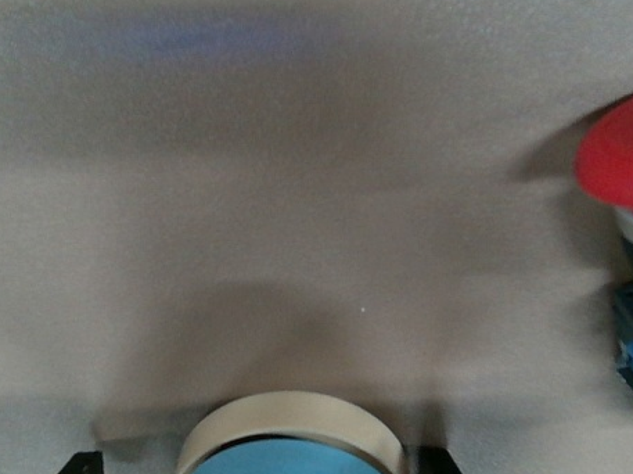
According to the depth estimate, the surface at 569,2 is 4 inches from the camera.
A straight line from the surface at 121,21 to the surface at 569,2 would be 3 inches long.
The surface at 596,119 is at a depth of 4 inches.
